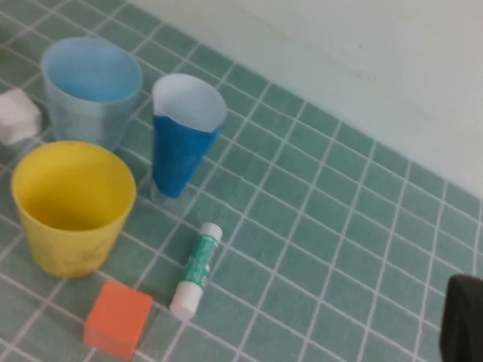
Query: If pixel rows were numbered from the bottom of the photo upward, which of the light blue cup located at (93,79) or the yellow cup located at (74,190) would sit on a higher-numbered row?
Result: the light blue cup
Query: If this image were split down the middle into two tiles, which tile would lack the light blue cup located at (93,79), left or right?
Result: right
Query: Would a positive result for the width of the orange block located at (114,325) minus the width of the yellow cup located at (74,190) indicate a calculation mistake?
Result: yes
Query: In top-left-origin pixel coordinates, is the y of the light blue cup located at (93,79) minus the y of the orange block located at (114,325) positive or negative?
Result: negative
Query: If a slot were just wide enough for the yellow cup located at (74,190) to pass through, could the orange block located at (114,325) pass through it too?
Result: yes
